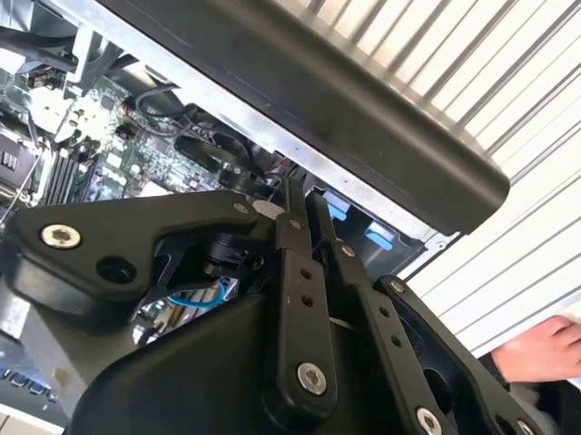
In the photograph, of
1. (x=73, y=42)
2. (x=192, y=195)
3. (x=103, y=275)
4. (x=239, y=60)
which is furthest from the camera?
(x=73, y=42)

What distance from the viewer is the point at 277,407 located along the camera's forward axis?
6.1 cm

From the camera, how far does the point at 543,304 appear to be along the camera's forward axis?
1.314ft

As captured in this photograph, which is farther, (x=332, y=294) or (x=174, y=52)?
(x=174, y=52)

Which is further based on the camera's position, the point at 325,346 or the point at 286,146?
the point at 286,146

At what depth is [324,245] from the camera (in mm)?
131

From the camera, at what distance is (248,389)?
0.066 m

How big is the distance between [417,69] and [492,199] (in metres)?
0.157

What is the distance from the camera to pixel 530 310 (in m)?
0.408

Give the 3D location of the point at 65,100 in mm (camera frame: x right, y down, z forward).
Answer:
(-210, -109, 334)

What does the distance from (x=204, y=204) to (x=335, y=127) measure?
0.080 m

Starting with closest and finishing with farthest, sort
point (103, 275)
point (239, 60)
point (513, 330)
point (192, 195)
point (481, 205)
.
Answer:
point (103, 275)
point (192, 195)
point (239, 60)
point (481, 205)
point (513, 330)

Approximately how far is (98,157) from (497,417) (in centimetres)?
38.3

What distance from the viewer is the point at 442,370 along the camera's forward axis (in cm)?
9.8

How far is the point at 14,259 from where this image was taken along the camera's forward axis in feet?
0.208

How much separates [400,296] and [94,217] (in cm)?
8.9

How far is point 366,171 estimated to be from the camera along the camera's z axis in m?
0.168

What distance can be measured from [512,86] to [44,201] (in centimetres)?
47.2

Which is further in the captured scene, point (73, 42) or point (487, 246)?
point (487, 246)

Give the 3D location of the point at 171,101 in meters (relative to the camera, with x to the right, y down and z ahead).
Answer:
(-0.107, -0.105, 0.326)

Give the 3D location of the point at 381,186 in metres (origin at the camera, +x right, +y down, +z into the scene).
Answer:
(0.044, -0.014, 0.171)

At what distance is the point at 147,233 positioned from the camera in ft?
0.269
